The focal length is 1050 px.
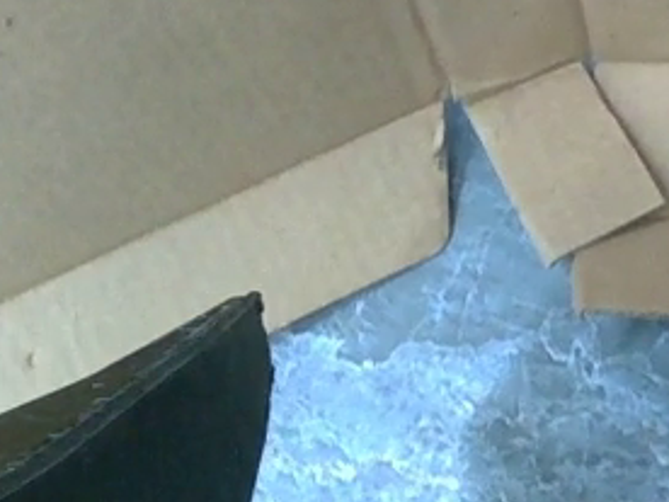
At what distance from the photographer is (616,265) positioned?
0.193 meters

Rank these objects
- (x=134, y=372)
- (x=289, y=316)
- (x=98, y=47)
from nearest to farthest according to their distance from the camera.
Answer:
(x=134, y=372), (x=98, y=47), (x=289, y=316)

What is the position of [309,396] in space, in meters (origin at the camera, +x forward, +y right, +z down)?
(0.211, -0.004, 0.028)

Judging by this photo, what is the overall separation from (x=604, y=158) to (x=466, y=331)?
1.69 inches

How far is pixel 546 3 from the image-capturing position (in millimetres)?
198

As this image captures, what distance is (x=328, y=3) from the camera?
7.78 inches

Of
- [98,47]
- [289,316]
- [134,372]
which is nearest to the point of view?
[134,372]

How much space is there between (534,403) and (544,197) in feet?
0.132

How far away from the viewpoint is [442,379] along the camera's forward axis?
0.660ft

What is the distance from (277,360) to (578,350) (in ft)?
0.199

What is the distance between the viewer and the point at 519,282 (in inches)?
7.89

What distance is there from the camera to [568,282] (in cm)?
19.6

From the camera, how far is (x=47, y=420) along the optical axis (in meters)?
0.107

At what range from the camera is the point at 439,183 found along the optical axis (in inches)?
8.42

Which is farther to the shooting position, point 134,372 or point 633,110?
point 633,110

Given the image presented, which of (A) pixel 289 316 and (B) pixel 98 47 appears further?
(A) pixel 289 316

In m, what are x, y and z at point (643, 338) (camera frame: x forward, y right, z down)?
(0.187, 0.057, 0.016)

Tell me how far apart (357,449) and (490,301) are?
37 mm

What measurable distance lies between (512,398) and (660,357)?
0.029 meters

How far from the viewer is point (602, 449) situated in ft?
0.604

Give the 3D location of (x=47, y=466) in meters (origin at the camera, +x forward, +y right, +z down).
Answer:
(0.095, -0.023, 0.018)

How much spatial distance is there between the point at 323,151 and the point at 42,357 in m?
0.073

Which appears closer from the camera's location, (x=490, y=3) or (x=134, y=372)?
(x=134, y=372)
